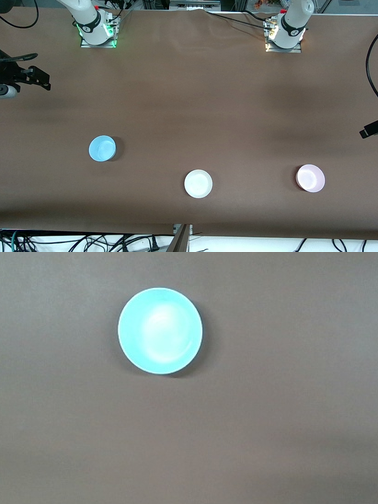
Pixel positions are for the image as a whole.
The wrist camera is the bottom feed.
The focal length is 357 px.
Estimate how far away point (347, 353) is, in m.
0.539
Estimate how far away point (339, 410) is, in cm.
55.3
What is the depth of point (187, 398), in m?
0.555
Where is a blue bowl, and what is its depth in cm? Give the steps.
Location: (160, 331)
Endpoints: (159, 288), (159, 374)
Apparent size = 374 - 288 = 86 px
Actual size: about 12.2 cm
Depth = focal length * actual size / apparent size = 357 * 12.2 / 86 = 50.6 cm
